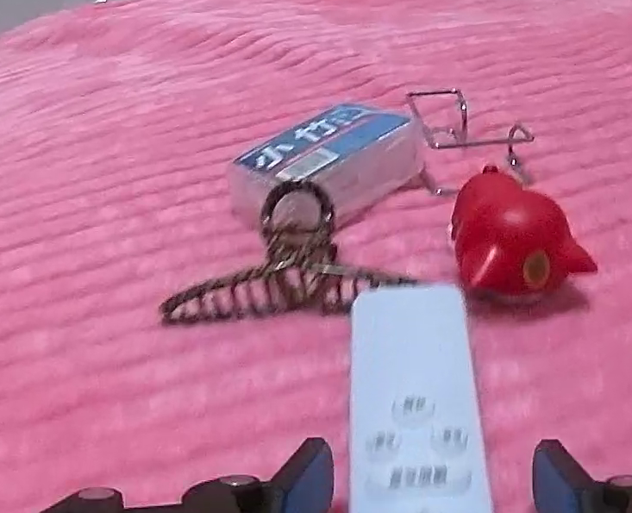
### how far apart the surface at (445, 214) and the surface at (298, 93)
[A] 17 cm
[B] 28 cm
[A]

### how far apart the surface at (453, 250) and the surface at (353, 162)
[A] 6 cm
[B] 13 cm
[A]

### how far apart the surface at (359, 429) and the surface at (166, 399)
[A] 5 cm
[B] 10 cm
[B]

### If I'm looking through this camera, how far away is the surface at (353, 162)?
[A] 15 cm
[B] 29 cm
[B]

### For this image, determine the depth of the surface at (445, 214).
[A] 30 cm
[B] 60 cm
[A]

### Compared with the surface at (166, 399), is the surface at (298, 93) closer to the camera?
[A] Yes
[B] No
[B]

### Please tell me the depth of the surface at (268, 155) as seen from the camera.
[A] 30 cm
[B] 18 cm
[A]

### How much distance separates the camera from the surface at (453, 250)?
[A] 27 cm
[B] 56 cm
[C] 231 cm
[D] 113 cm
[A]

